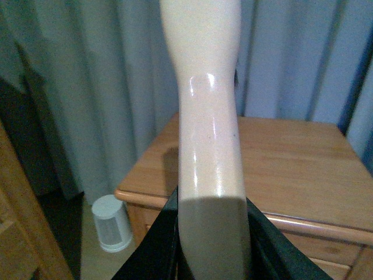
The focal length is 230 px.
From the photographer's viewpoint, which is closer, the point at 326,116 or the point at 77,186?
the point at 326,116

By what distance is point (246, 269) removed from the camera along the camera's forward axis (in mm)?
70

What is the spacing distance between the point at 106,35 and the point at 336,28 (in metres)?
0.617

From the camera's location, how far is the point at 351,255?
1.278 ft

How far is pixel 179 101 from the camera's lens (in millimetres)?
93

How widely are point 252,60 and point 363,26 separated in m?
0.246

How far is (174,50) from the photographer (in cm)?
9.8

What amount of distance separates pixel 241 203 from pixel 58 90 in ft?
2.773

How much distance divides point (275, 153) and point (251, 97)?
0.210 metres

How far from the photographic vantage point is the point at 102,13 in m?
0.663

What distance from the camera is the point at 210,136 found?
0.265 ft

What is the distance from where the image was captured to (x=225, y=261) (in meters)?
0.068

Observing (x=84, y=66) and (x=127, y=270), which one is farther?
(x=84, y=66)

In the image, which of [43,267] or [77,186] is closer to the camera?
[43,267]

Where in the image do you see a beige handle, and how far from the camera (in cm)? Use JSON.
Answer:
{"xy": [207, 110], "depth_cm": 8.5}

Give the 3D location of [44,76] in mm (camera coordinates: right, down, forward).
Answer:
(-482, -224, 781)

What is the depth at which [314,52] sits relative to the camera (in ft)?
1.930

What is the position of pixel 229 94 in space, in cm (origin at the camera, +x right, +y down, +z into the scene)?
(1.7, -1.9, 9.1)
